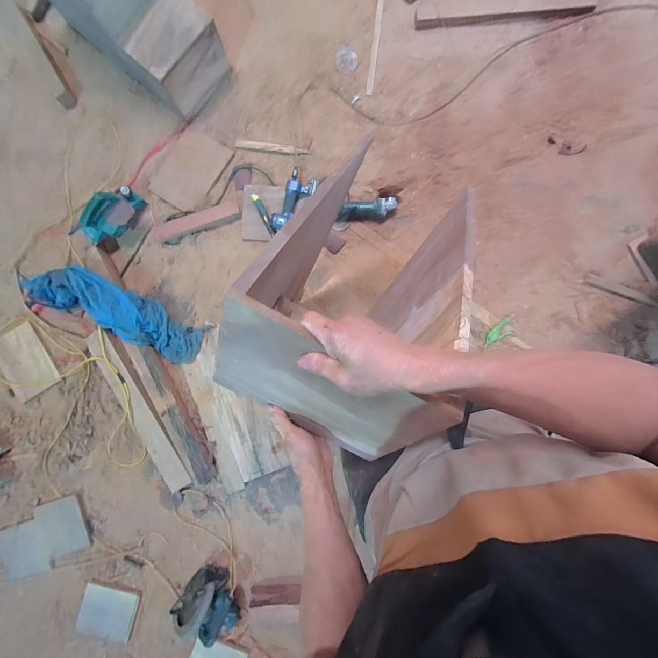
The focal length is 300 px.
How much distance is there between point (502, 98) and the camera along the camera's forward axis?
117.7 cm

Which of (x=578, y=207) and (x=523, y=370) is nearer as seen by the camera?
(x=523, y=370)

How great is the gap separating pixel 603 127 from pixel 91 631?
2.923 m

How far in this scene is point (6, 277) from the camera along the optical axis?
134.4 centimetres

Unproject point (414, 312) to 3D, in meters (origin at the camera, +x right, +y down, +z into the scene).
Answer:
(0.185, -0.037, 0.648)

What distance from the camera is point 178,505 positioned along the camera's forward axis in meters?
1.261

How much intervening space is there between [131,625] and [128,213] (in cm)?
169.0

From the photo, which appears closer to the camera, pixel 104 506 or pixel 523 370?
pixel 523 370

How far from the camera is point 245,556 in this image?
1.260 metres

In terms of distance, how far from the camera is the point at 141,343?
1.210 m

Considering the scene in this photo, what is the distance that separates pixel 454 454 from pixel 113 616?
1.737m

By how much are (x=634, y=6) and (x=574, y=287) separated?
1106mm

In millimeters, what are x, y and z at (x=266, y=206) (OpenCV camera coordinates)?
(-260, -510, 1240)

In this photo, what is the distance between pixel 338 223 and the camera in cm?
127.2

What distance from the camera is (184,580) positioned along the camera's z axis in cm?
124.6

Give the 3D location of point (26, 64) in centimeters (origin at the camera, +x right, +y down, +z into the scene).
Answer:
(-117.0, -102.5, 115.7)

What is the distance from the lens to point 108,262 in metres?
1.234

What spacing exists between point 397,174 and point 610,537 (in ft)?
4.356

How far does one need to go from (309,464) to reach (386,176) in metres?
1.201

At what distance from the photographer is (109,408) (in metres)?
1.267
